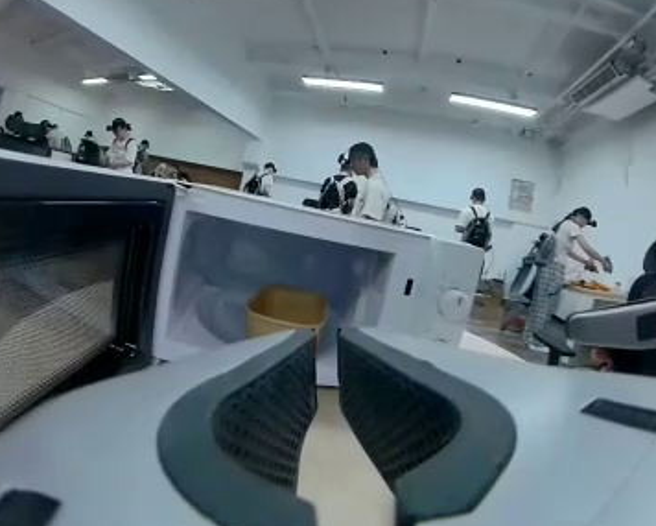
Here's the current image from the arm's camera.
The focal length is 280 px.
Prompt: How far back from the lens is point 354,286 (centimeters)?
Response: 50.2 cm

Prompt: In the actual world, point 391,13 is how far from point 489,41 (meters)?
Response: 1.304 m

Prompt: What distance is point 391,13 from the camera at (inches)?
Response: 93.6 in

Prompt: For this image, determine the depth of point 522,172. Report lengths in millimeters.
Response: 4330 mm

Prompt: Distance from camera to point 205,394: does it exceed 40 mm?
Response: yes

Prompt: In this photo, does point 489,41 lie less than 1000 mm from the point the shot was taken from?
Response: no

